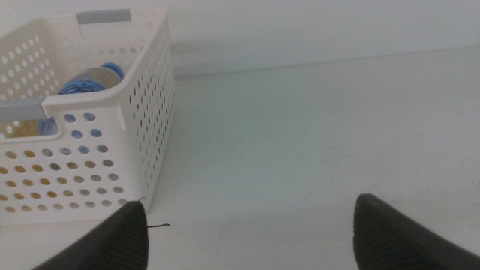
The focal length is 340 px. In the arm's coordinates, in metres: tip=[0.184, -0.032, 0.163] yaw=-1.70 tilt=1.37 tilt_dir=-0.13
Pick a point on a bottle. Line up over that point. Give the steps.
Bottle: pixel (94, 77)
Going straight down, the gripper lands: below the image
Offset right in the image ≈ -0.162 m
Offset up in the image ≈ 0.263 m
Image right, in the arm's axes = (cos(yaw), sin(yaw)) = (cos(-1.70), sin(-1.70)) = (-0.129, -0.992)
Image up, in the arm's axes = (-sin(yaw), cos(yaw)) = (0.992, -0.129)
Move = offset right × image right + offset up × image up = -0.162 × (-0.129, -0.992) + 0.263 × (0.992, -0.129) = (0.282, 0.127) m
New position = tip + move = (0.184, -0.032) + (0.282, 0.127) = (0.466, 0.095) m
Distance to move = √(0.282² + 0.127²) = 0.309 m
Lined up before moving (within 0.02 m)? 0.309 ≥ 0.02, so no
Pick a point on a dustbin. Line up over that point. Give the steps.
Dustbin: pixel (154, 112)
Going straight down, the gripper lands: below the image
Offset right in the image ≈ -0.098 m
Offset up in the image ≈ 0.236 m
Image right, in the arm's axes = (cos(yaw), sin(yaw)) = (cos(-1.70), sin(-1.70)) = (-0.129, -0.992)
Image up, in the arm's axes = (-sin(yaw), cos(yaw)) = (0.992, -0.129)
Move = offset right × image right + offset up × image up = -0.098 × (-0.129, -0.992) + 0.236 × (0.992, -0.129) = (0.247, 0.067) m
New position = tip + move = (0.184, -0.032) + (0.247, 0.067) = (0.431, 0.035) m
Distance to move = √(0.247² + 0.067²) = 0.256 m
Lined up before moving (within 0.02 m)? 0.256 ≥ 0.02, so no
